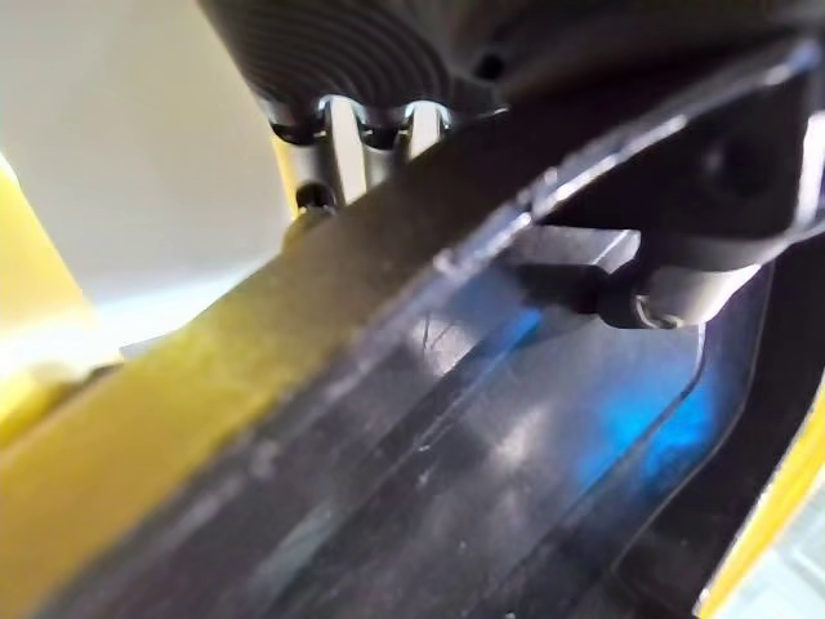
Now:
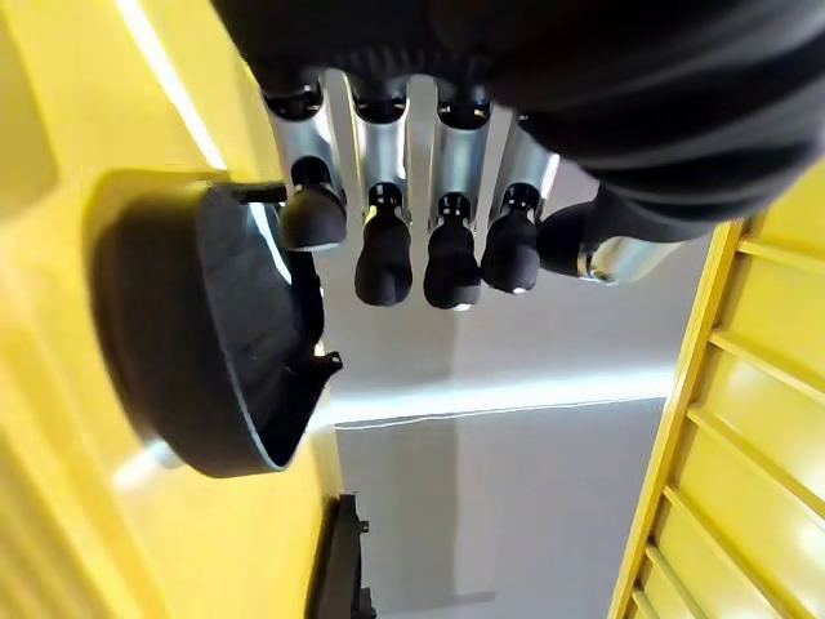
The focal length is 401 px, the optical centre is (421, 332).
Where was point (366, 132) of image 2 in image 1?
moved
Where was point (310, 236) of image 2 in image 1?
moved
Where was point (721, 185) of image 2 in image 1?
on the gripper
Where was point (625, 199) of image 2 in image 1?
on the gripper
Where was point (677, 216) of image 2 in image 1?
on the gripper
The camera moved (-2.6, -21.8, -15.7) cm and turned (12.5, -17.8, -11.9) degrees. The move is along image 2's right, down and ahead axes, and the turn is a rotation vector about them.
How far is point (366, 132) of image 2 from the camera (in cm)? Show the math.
Match in image 1: it moved, so can't triangulate
Depth by eye: about 12.6 cm
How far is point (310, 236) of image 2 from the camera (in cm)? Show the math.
Match in image 1: it moved, so can't triangulate
Depth by eye: about 12.5 cm
